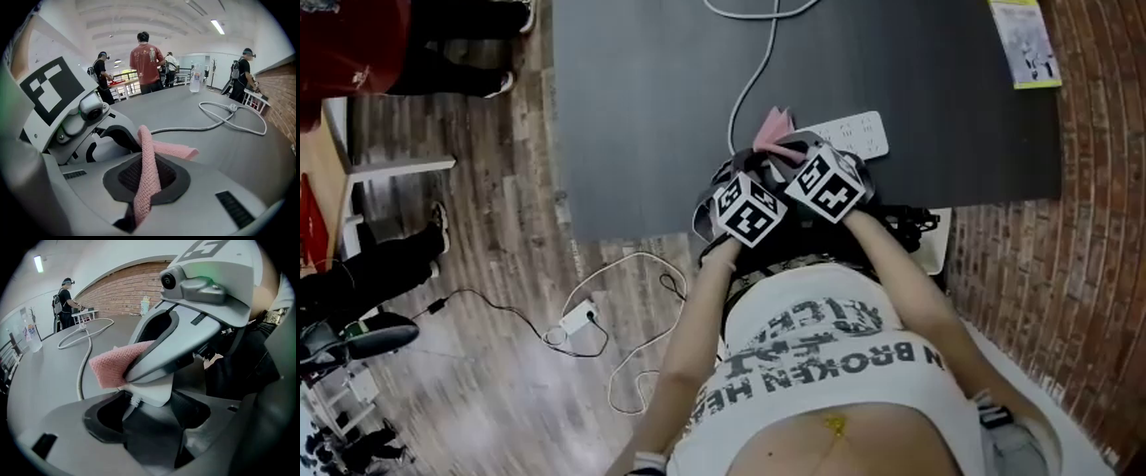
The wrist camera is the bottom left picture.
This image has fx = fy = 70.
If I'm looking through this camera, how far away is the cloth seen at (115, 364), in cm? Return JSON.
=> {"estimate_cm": 7.4}
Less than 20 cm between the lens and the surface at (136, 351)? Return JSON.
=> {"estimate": true}
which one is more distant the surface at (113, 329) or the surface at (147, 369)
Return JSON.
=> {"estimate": "surface at (113, 329)"}
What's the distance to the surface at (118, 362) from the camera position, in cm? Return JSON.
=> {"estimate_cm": 7.5}
